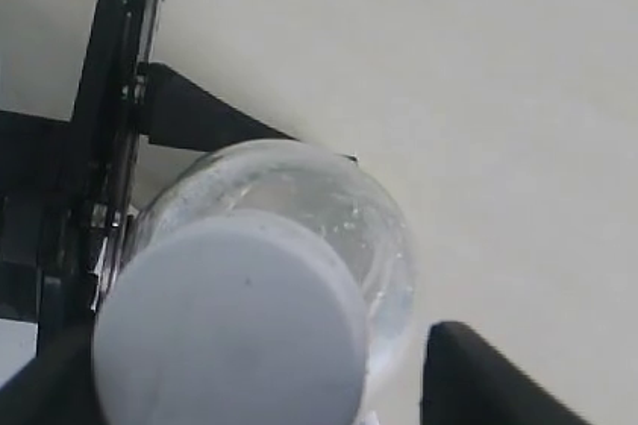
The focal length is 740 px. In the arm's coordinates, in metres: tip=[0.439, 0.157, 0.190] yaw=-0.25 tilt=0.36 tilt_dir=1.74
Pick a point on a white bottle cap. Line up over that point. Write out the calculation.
White bottle cap: at (235, 360)
Going straight down, the gripper lands at: (271, 380)
Error right in the picture ≈ -0.003 m
Error up in the picture ≈ 0.008 m
Picture right, in the arm's axes = (cos(yaw), sin(yaw)) = (cos(-0.25), sin(-0.25)) = (0.969, -0.247)
Picture up, in the arm's axes = (-sin(yaw), cos(yaw)) = (0.247, 0.969)
Move = error right × picture right + error up × picture up = -0.003 × (0.969, -0.247) + 0.008 × (0.247, 0.969) = (-0.001, 0.008) m
Target = tip + move = (0.439, 0.157) + (-0.001, 0.008) = (0.438, 0.165) m
Distance to move = √((-0.001)² + 0.008²) = 0.008 m
Lined up before the move (within 0.02 m)? 0.008 < 0.02, so yes
